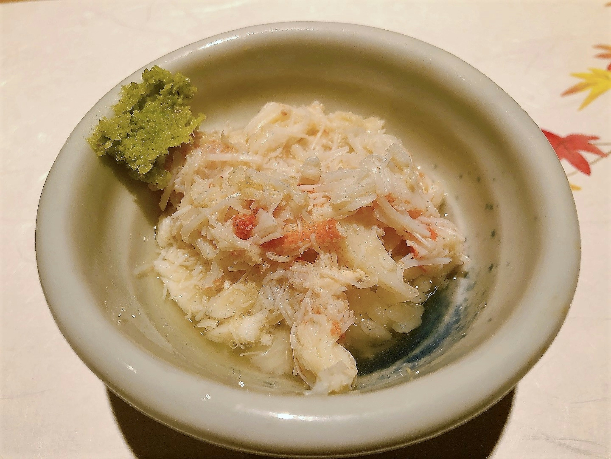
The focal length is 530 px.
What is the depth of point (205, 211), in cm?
9.5
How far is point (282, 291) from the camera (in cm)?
9.6
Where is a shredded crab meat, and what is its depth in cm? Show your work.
Position in the image: (303, 239)
Edges: (159, 220), (465, 261)
Apparent size = sqrt((465 - 159)^2 + (261 - 220)^2) = 309 px
Real size: about 5.6 cm
Distance = focal length * real size / apparent size = 530 * 5.6 / 309 = 9.6 cm
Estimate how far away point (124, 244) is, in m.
0.10
